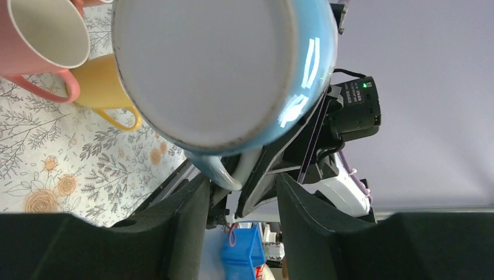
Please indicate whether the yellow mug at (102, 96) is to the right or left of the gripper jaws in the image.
left
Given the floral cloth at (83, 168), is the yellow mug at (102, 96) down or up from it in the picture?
up
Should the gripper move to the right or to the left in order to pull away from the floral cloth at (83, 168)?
right
